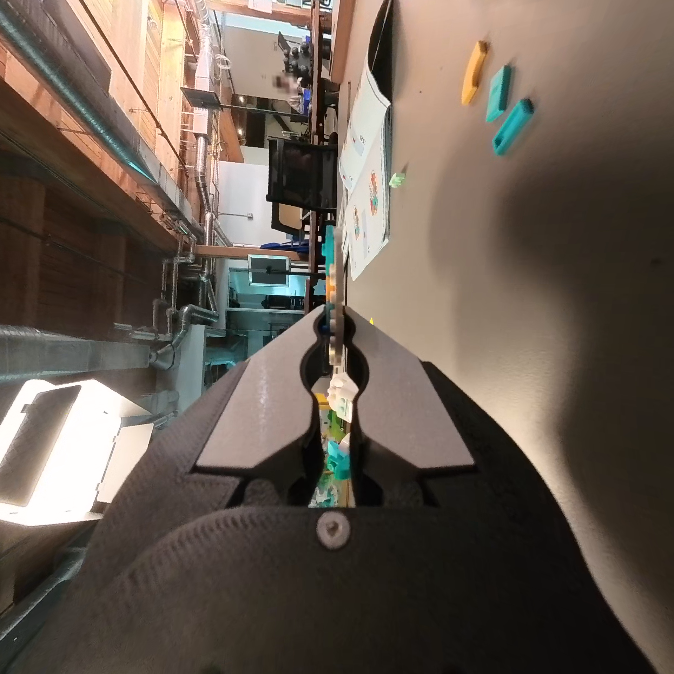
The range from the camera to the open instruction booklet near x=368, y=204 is 12.5 in.
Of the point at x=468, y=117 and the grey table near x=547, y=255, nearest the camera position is the grey table near x=547, y=255.
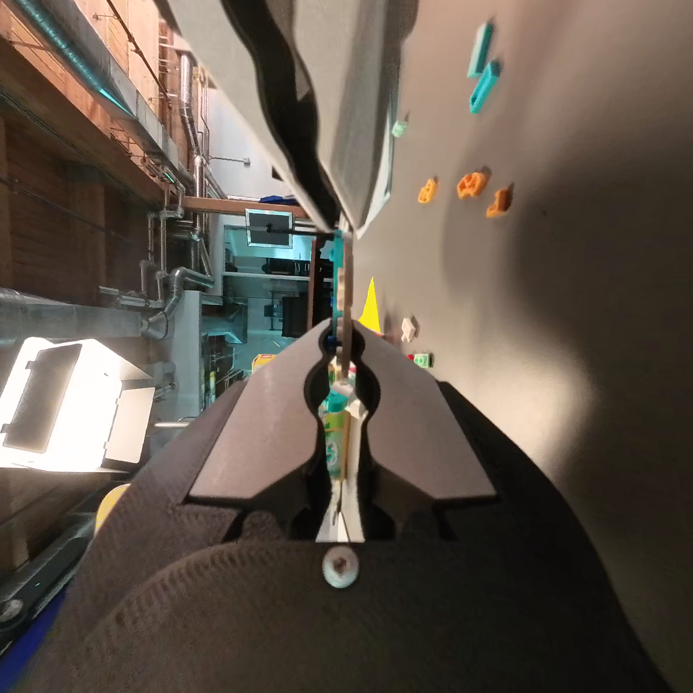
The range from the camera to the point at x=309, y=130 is 4.0 in.
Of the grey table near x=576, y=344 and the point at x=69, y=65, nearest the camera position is the grey table near x=576, y=344.
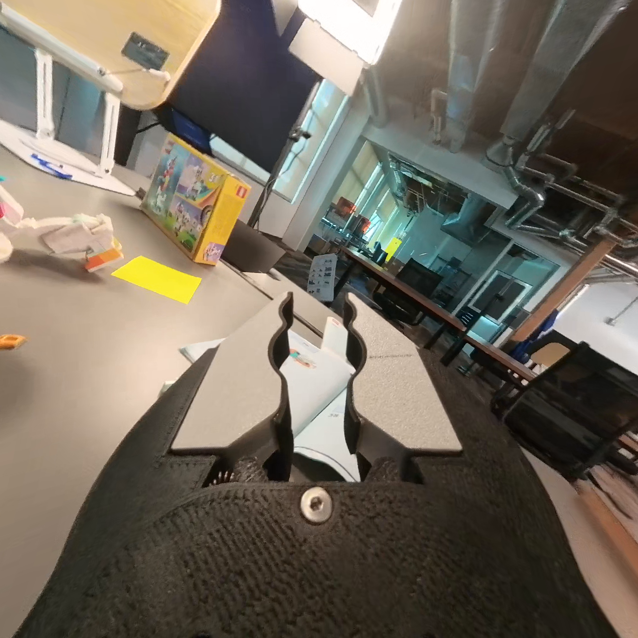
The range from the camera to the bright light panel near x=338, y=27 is 23.0 in.
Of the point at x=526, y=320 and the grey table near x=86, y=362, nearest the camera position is the grey table near x=86, y=362.
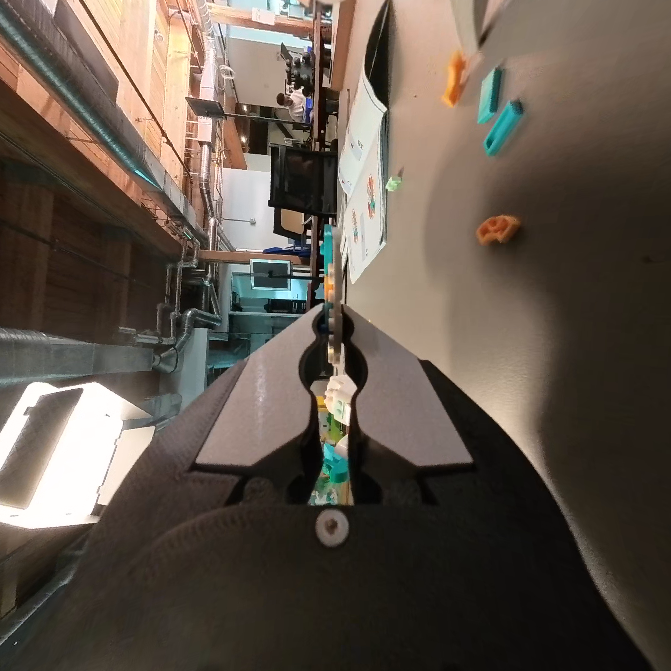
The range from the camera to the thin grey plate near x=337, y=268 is 4.2 in.
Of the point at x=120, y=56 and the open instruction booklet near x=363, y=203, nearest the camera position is the open instruction booklet near x=363, y=203.
